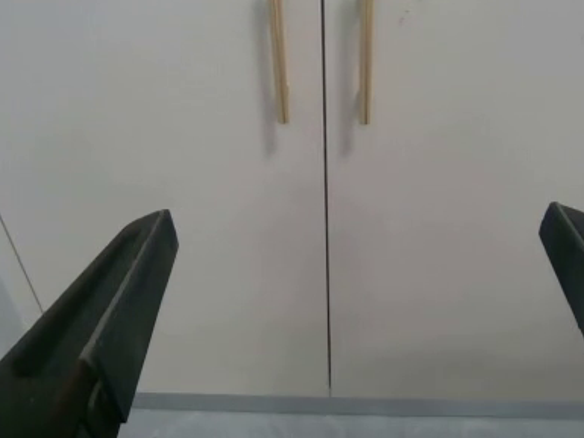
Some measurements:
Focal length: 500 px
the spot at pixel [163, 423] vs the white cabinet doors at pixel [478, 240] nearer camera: white cabinet doors at pixel [478, 240]
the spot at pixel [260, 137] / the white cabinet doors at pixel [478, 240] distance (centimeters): 26.7
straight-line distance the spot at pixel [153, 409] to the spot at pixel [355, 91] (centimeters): 64.5
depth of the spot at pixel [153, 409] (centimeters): 83.7
